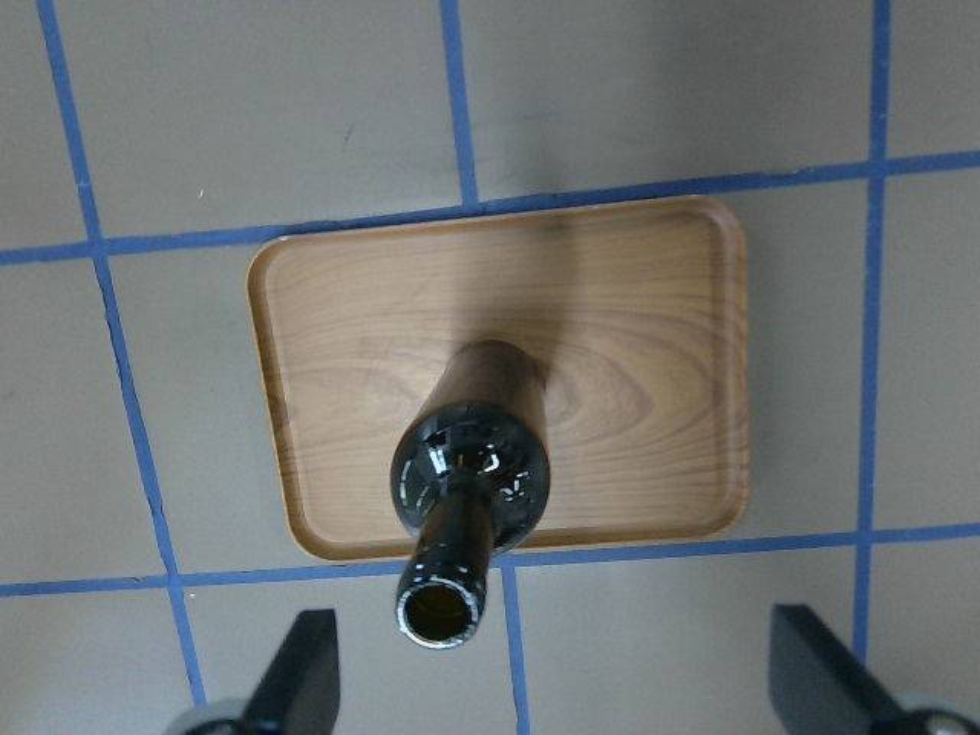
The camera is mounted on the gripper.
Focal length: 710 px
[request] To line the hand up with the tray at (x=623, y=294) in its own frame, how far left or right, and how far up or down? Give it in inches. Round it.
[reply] right: 3 inches; up: 3 inches
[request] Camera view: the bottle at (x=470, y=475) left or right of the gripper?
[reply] left
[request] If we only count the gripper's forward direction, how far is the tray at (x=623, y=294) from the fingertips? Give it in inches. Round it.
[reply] 12 inches
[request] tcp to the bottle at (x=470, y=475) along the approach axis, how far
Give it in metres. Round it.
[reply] 0.13 metres
